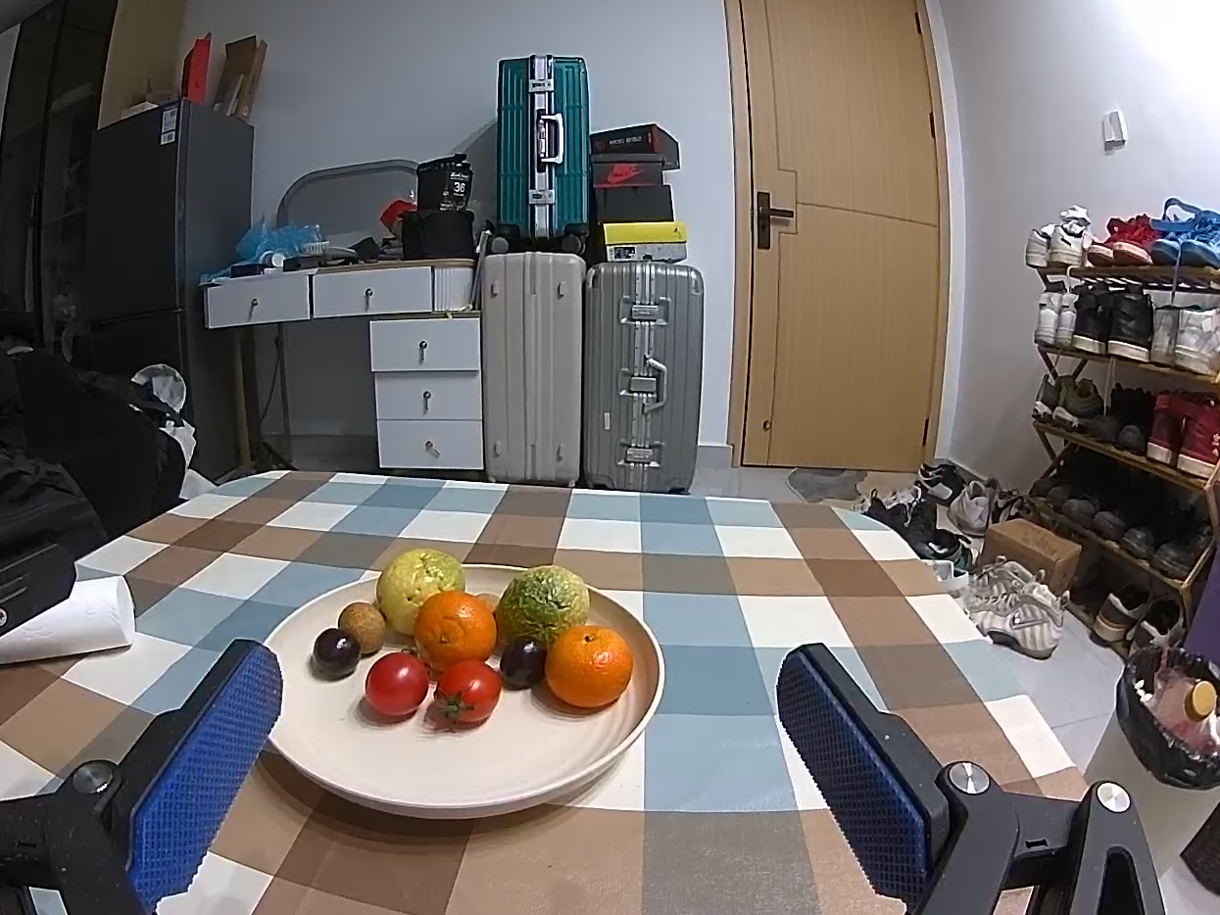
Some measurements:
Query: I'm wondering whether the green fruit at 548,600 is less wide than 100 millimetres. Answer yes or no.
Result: Yes
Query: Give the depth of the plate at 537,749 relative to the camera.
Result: About 244 millimetres
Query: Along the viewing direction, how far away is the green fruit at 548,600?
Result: About 300 millimetres
